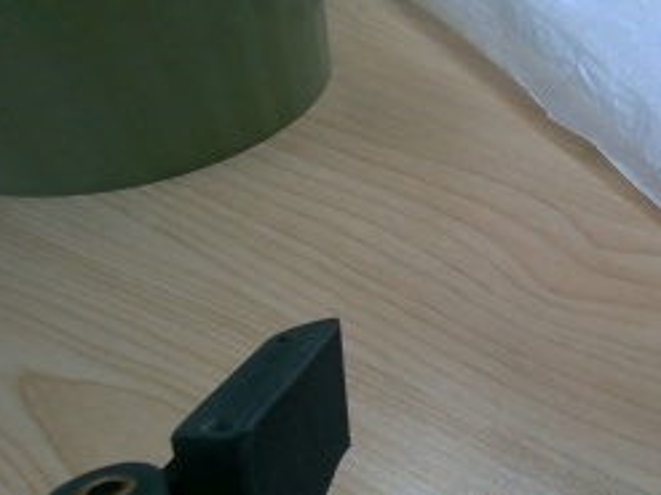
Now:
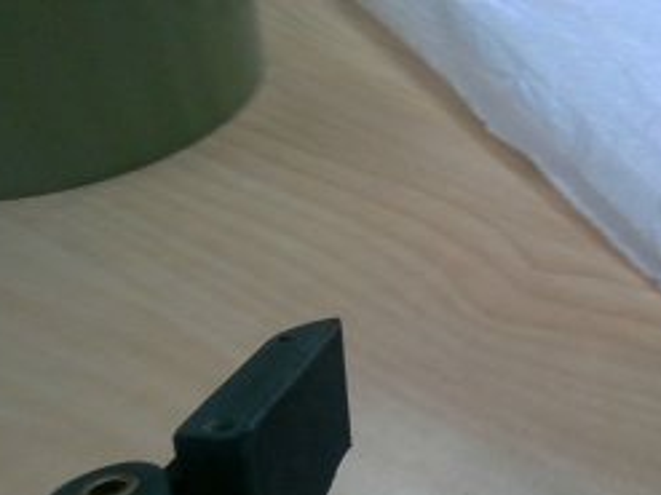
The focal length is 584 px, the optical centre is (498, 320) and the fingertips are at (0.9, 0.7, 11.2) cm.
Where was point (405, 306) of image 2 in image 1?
[472, 283]
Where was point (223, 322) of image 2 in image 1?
[300, 299]
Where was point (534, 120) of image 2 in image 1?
[594, 104]
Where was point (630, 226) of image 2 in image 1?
out of view
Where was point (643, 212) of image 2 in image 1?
out of view
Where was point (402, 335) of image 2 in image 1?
[470, 310]
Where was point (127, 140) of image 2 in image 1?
[210, 133]
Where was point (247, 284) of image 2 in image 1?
[322, 264]
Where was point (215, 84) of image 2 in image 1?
[288, 82]
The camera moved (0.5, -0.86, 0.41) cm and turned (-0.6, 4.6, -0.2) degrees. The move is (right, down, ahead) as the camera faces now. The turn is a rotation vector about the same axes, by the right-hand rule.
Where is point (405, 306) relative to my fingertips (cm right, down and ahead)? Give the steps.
In image 1: (472, 283)
Lens distortion: small
Without the rotation = (472, 283) rotated by (0.6, -4.6, 0.2) degrees = (425, 276)
Parallax in y = 276 - 306 = -30 px
Pixels from centre = 276 - 320 = -44 px
Depth = (focal length · move down - pixels from centre · move ahead) / parallax = (584 · (-0.86) - (-44) · 0.41) / (-30) = (-502.24 - (-18.04)) / (-30) = -484.2 / (-30) = 16.1 cm
Right of the camera = (x - centre x) · depth / focal length = (405 - 498) · 16.1 / 584 = -2.6 cm
Down from the camera = (y - centre y) · depth / focal length = (306 - 320) · 16.1 / 584 = -0.4 cm
Offset = (right, down, depth) - fingertips = (-2.6, -0.4, 16.1) - (0.9, 0.7, 11.2) = (-3.5, -1.1, 4.9) cm
Would closing now pinch that exact spot? no
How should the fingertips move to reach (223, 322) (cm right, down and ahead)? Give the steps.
In image 1: (300, 299)
Lens distortion: small
Without the rotation = (300, 299) rotated by (0.6, -4.6, 0.2) degrees = (246, 291)
Parallax in y = 291 - 322 = -31 px
Pixels from centre = 291 - 320 = -29 px
Depth = (focal length · move down - pixels from centre · move ahead) / parallax = (584 · (-0.86) - (-29) · 0.41) / (-31) = (-502.24 - (-11.89)) / (-31) = -490.35 / (-31) = 15.8 cm
Right of the camera = (x - centre x) · depth / focal length = (223 - 498) · 15.8 / 584 = -7.4 cm
Down from the camera = (y - centre y) · depth / focal length = (322 - 320) · 15.8 / 584 = 0.1 cm
Offset = (right, down, depth) - fingertips = (-7.4, 0.1, 15.8) - (0.9, 0.7, 11.2) = (-8.3, -0.6, 4.6) cm
Would closing now pinch that exact spot? no
